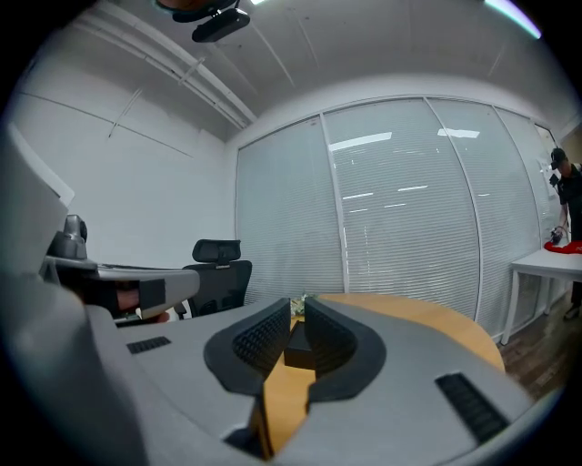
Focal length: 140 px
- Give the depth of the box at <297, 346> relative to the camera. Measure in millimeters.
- About 294 mm.
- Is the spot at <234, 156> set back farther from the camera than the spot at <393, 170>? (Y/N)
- Y.
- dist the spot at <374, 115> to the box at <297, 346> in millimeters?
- About 1567 mm.
